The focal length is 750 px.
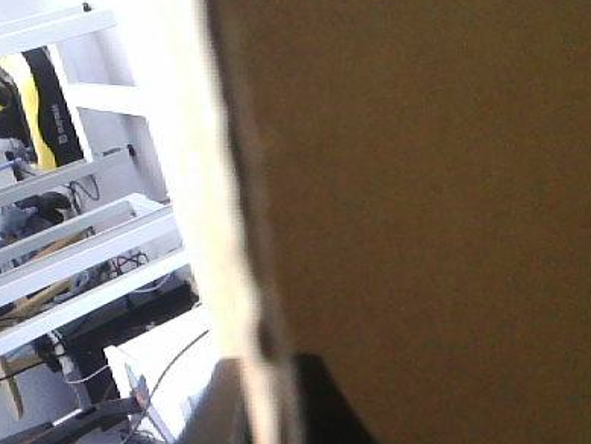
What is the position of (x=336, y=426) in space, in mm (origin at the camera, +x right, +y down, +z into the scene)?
(5, 25, 92)

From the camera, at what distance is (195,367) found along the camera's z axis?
1.822 metres

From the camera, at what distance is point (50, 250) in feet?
10.182

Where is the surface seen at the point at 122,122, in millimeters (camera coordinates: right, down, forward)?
(-758, -436, 3258)

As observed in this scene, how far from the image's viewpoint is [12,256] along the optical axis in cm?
298.6

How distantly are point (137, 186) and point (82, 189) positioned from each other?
0.611 meters

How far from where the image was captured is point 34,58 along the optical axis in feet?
11.371

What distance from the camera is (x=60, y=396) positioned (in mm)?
2557

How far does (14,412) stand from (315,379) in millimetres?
2568

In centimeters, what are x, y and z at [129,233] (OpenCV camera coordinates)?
(-52.9, 3.6, 238.3)

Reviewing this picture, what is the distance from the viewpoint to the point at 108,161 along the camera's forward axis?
11.232 feet

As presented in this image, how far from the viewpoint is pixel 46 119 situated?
11.693 ft

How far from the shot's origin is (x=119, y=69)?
10.009ft

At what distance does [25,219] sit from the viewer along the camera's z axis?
149.56 inches
